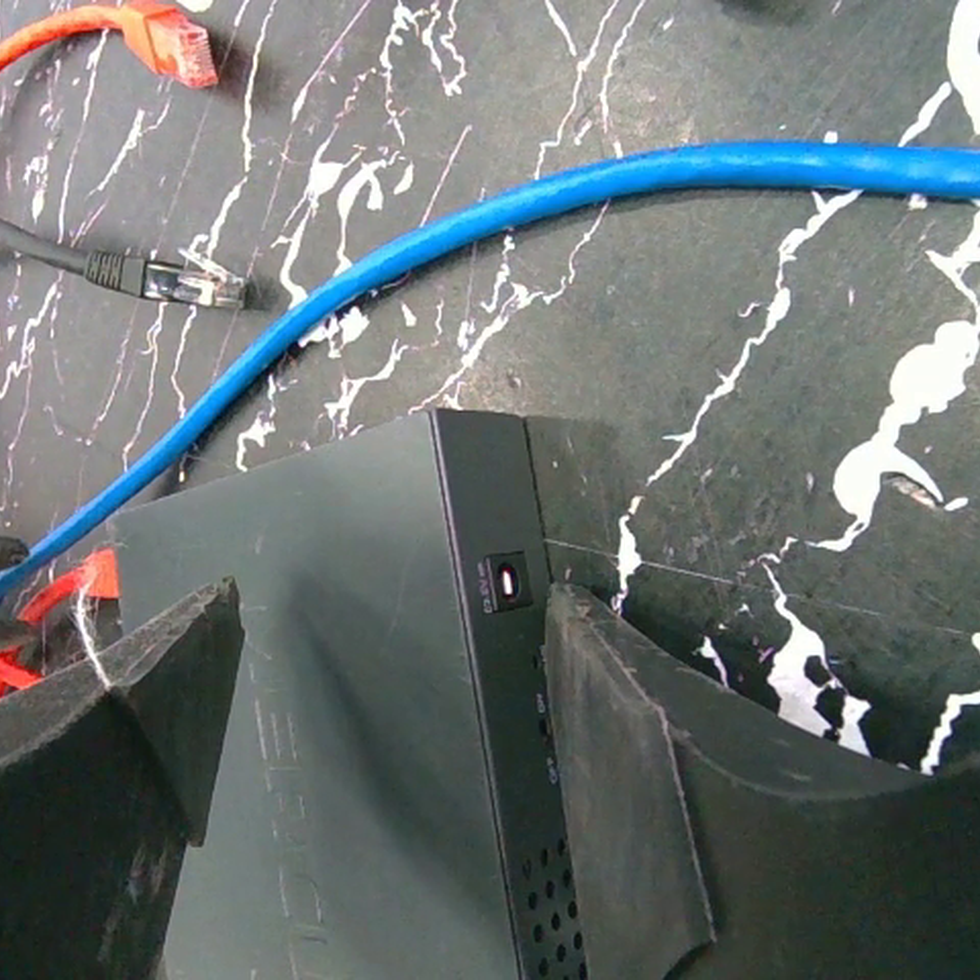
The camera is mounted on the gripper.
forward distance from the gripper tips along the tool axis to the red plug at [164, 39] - 0.13 metres
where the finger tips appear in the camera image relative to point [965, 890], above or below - above
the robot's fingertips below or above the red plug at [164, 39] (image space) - below
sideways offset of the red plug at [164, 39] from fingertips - 0.05 metres to the left
